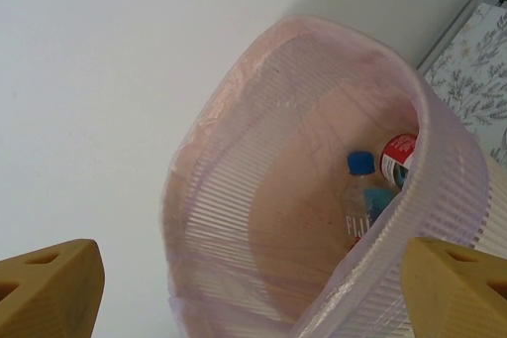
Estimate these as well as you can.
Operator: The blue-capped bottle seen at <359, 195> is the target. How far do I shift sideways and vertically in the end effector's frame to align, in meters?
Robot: Right by 0.127 m and down by 0.209 m.
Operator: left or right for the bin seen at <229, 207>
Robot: Left.
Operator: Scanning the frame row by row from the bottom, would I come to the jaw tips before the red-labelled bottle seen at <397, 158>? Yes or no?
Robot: Yes.
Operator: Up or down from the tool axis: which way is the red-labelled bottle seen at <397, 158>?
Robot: Down.
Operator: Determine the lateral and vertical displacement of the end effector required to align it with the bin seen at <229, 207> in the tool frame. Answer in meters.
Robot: Left by 0.023 m and down by 0.205 m.
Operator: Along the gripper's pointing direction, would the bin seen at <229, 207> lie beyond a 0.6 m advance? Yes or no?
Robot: No.
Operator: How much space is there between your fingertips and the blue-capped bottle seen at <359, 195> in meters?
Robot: 0.383 m.
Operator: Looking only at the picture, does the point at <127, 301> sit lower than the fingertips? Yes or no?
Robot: Yes.
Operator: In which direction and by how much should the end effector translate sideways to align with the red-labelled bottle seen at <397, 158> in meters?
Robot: Right by 0.157 m.
